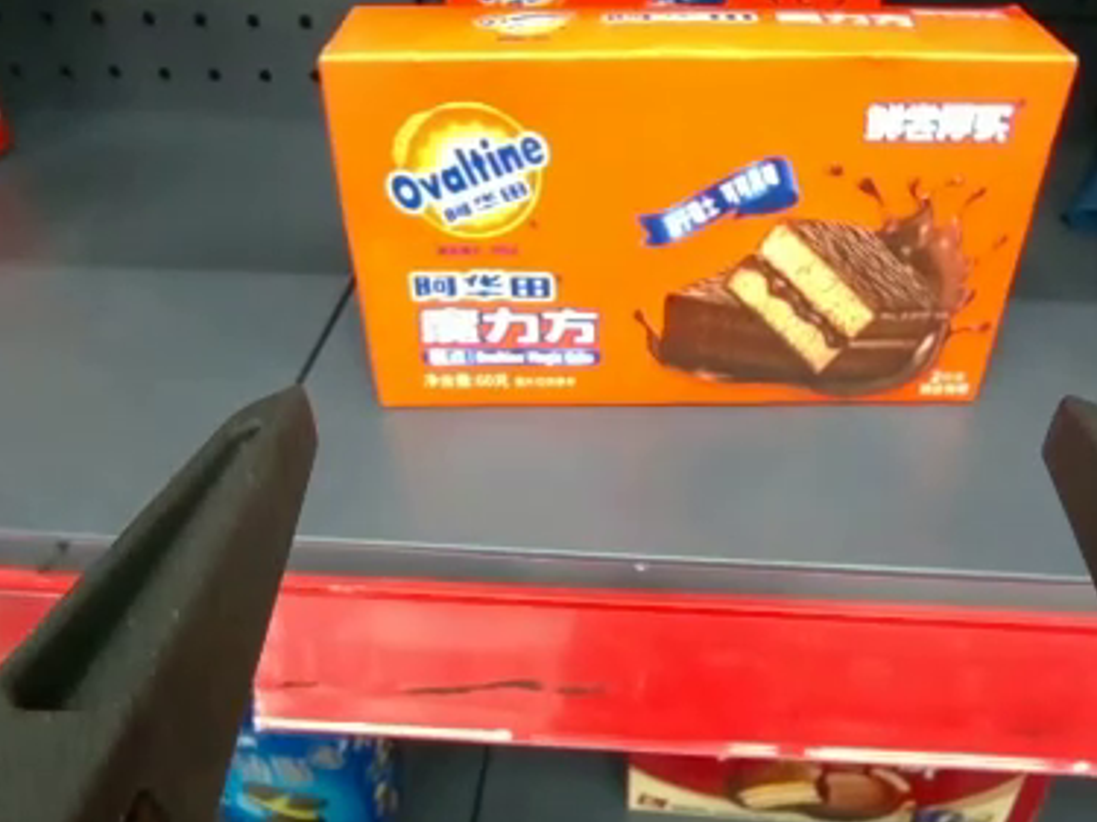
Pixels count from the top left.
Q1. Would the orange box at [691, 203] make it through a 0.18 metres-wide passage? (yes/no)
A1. Yes

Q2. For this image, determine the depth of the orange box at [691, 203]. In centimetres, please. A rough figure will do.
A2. About 25 centimetres

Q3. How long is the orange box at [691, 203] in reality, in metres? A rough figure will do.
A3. About 0.19 metres

